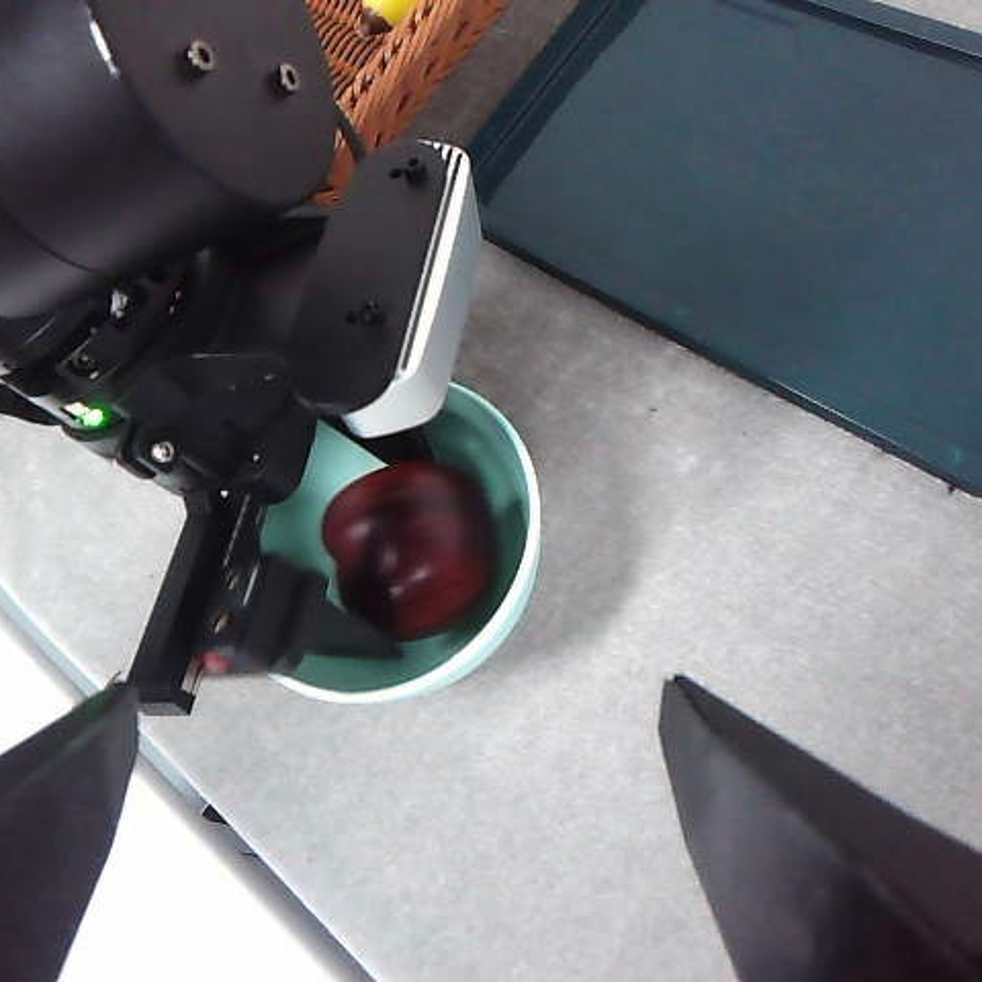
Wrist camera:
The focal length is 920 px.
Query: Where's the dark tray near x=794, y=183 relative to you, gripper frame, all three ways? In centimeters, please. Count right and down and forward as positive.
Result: (16, -5, 28)
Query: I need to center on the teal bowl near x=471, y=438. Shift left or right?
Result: right
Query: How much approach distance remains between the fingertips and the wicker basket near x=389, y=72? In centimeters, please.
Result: 31
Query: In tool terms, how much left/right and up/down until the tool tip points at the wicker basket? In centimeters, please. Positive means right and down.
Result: (0, -9)
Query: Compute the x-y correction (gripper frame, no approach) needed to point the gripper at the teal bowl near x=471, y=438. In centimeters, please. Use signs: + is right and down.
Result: (3, 3)
